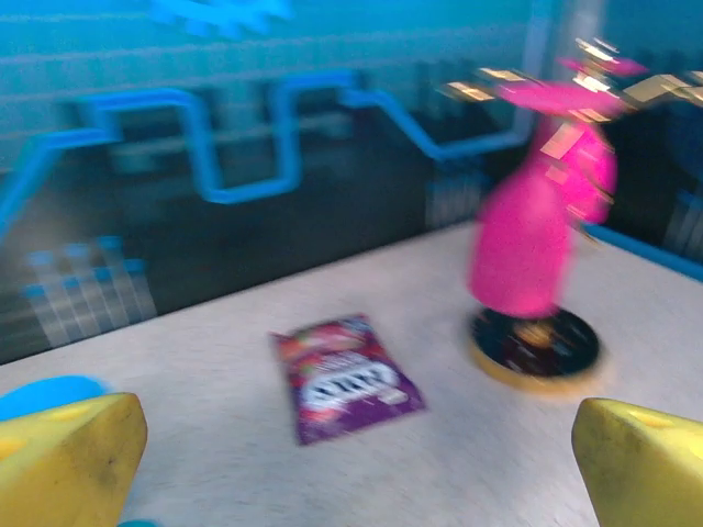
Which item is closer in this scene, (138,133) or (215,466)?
(215,466)

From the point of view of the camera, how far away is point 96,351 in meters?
0.54

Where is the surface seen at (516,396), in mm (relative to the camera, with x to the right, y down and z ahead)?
(177, 144, 456)

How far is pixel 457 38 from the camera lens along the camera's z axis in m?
0.66

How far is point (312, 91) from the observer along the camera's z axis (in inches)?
23.14

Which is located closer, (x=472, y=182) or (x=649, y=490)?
(x=649, y=490)

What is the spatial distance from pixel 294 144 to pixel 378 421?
0.39 m

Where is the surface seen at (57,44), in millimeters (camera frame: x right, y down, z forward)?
(-301, -224, 434)

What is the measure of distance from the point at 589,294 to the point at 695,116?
323 mm

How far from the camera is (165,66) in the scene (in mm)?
489

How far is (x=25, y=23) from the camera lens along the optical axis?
41.6cm

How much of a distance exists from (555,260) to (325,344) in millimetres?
263

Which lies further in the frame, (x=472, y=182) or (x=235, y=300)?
(x=472, y=182)

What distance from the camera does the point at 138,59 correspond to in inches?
18.65

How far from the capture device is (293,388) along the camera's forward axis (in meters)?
0.45

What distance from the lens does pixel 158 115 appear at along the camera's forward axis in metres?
0.51

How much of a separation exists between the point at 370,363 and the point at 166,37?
0.43 m

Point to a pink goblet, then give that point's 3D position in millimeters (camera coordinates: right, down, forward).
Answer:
(533,242), at (140, -16, 328)
